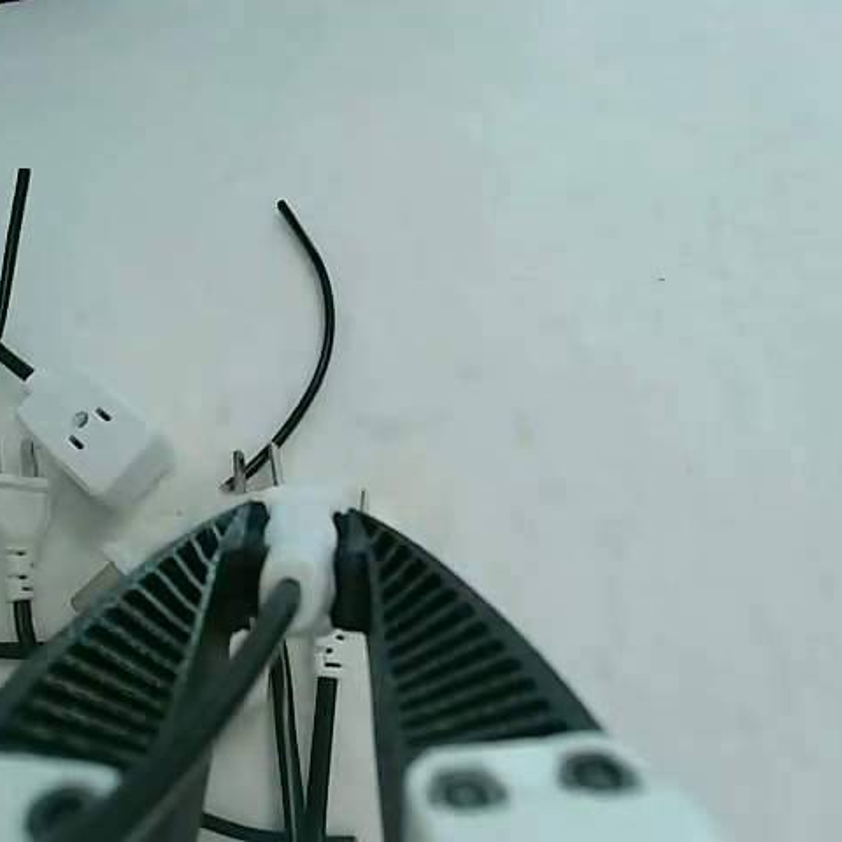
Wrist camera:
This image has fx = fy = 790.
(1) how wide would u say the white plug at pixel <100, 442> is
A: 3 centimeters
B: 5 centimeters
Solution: A
